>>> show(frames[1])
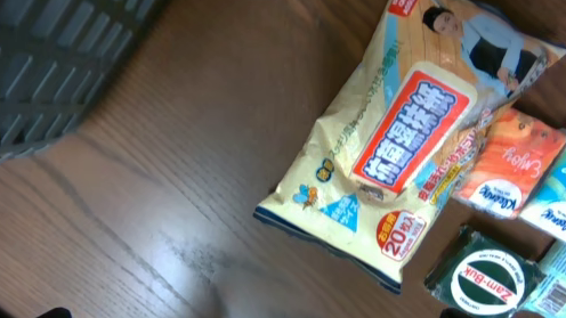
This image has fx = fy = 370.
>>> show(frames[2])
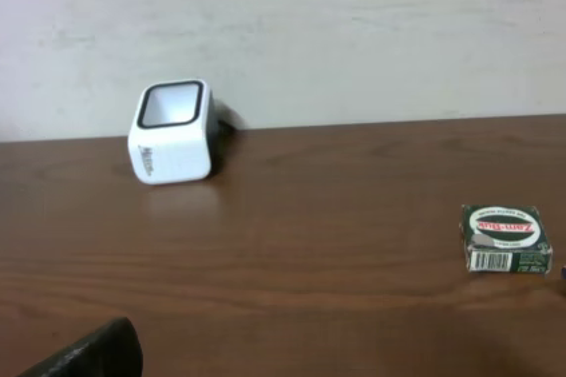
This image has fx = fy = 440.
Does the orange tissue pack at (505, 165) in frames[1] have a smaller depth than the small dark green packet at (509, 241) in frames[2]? Yes
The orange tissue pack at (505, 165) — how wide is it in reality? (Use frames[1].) 48 millimeters
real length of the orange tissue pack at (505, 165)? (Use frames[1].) 74 millimeters
